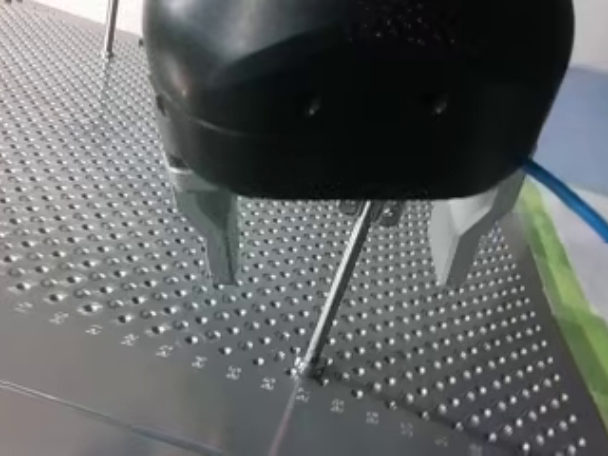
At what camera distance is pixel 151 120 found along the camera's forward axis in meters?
0.605

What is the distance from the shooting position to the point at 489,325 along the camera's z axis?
1.441 ft

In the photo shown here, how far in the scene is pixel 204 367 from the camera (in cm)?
31.2

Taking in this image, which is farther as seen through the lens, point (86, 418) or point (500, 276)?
point (500, 276)

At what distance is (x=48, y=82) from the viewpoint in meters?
0.617

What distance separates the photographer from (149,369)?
0.983 feet

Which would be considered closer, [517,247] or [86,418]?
[86,418]

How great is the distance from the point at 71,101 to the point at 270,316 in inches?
14.14

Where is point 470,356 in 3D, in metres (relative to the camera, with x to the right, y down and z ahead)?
(0.113, 0.088, 0.394)

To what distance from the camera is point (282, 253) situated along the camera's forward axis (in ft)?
1.453

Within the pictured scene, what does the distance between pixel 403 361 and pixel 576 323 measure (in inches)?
7.73

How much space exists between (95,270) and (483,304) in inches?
11.59

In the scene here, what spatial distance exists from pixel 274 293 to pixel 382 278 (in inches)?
4.03

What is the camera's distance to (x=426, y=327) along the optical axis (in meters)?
0.412

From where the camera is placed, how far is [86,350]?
299 mm

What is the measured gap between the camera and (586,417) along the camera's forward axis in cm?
37.2

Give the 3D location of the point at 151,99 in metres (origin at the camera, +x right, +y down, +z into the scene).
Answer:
(-0.175, -0.146, 0.662)

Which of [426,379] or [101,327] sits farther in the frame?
[426,379]

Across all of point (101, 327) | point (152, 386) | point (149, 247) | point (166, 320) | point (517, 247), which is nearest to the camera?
point (152, 386)

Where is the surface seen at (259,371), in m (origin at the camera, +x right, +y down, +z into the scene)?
(-0.025, 0.081, 0.321)

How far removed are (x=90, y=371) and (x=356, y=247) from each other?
14.8 cm

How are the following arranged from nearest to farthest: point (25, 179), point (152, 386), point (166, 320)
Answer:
point (152, 386) < point (166, 320) < point (25, 179)

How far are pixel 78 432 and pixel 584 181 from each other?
93.5 centimetres
